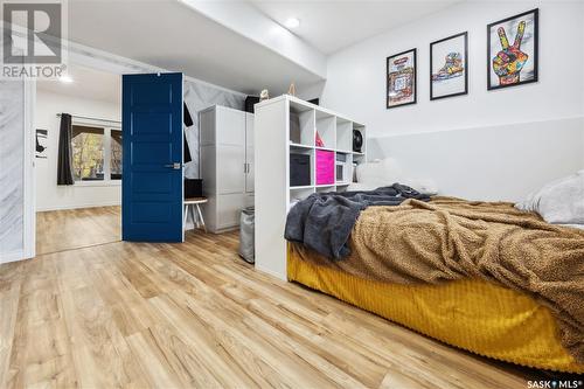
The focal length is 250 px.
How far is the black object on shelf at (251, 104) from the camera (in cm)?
405.5
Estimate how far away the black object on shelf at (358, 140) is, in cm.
295.5
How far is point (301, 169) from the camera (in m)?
2.03
